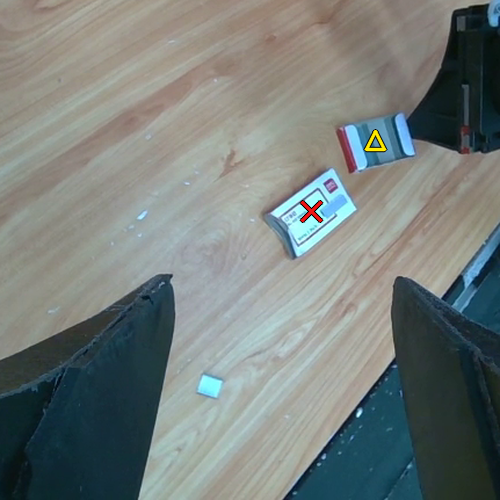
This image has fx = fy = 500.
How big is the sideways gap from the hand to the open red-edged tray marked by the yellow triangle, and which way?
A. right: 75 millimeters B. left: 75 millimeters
A. right: 75 millimeters
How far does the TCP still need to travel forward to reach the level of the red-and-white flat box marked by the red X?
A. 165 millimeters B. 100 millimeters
A. 165 millimeters
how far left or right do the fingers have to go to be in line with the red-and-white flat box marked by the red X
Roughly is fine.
right: 20 millimeters
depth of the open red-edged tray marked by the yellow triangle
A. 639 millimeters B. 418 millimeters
B. 418 millimeters
